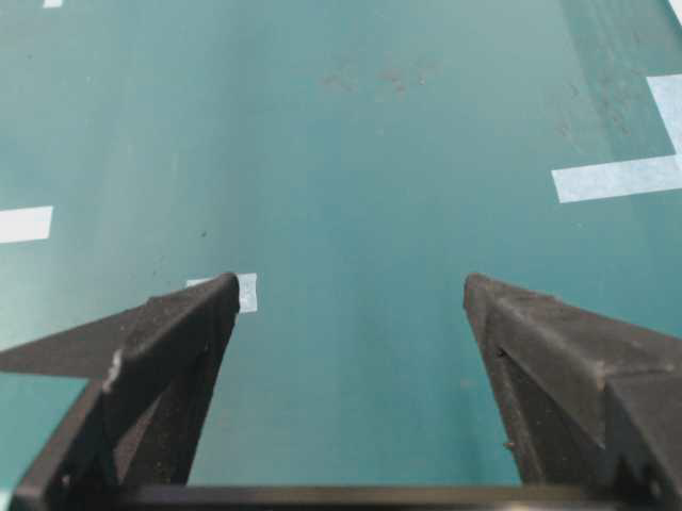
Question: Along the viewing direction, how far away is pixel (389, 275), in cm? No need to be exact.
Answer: Roughly 28 cm.

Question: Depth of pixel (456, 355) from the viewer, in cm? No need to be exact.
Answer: About 26 cm from the camera.

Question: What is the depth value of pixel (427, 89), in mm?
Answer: Estimated at 335 mm.

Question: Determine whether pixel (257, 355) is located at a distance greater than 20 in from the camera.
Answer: No

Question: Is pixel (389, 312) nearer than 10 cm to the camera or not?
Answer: No

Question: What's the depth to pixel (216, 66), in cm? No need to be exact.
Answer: Depth: 36 cm.

